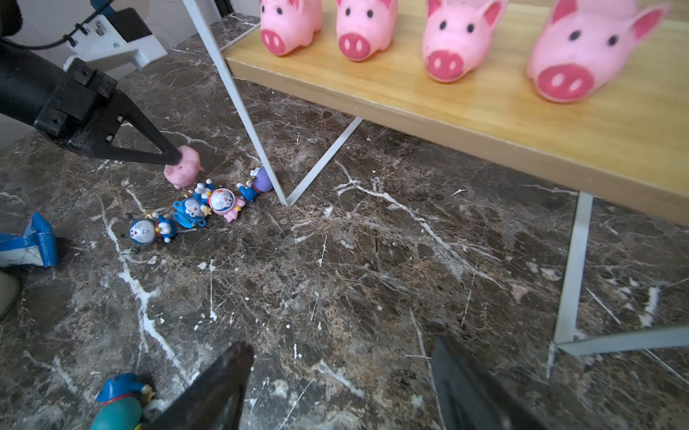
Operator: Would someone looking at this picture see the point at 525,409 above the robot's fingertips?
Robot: no
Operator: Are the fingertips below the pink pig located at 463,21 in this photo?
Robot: yes
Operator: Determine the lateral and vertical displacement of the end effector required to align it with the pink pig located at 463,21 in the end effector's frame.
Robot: right: 1.9 inches / up: 4.3 inches
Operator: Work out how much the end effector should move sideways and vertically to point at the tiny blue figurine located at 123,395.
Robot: left: 7.0 inches / down: 4.7 inches
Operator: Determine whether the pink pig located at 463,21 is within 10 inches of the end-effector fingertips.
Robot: yes
